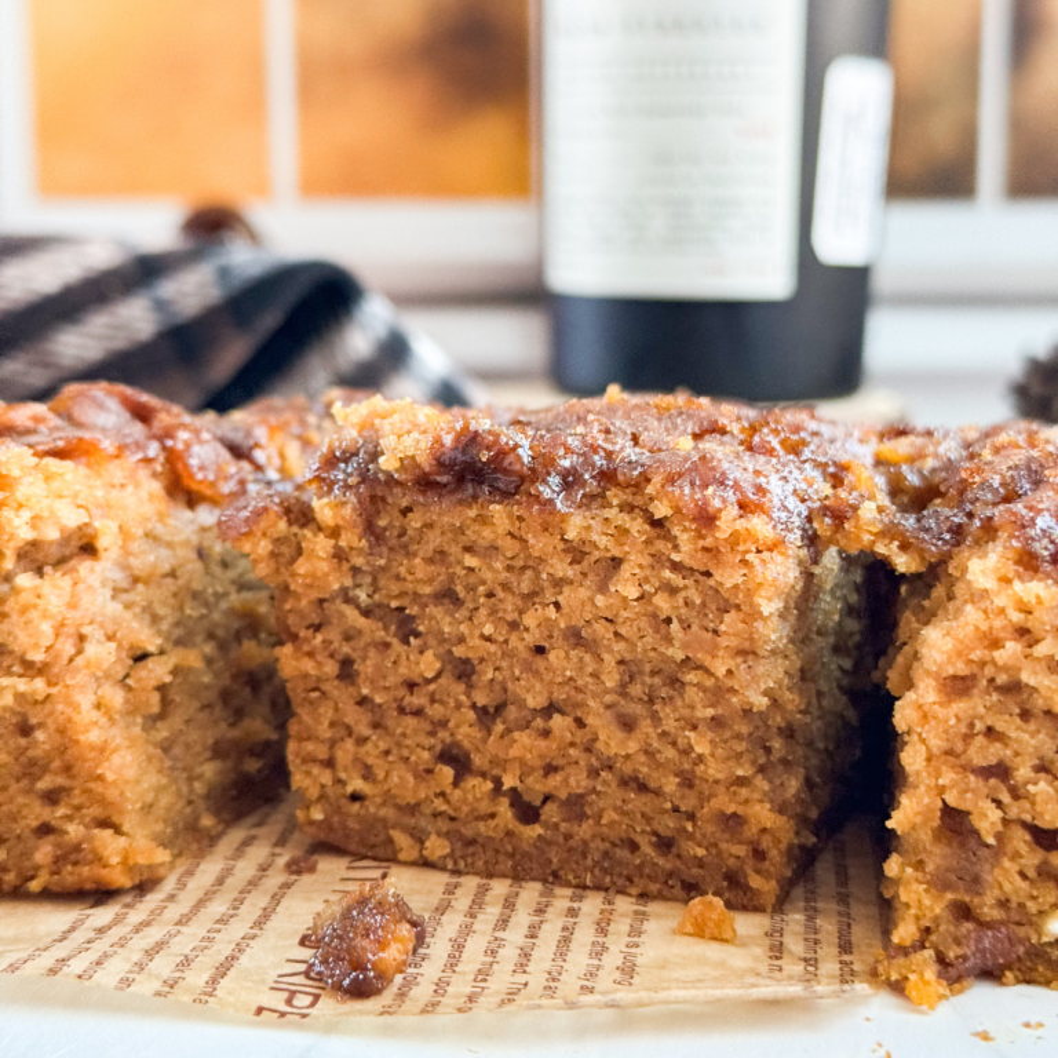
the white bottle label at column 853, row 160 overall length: 4.0 cm.
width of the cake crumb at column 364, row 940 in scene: 1.2 cm.
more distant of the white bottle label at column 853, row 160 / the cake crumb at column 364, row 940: The white bottle label.
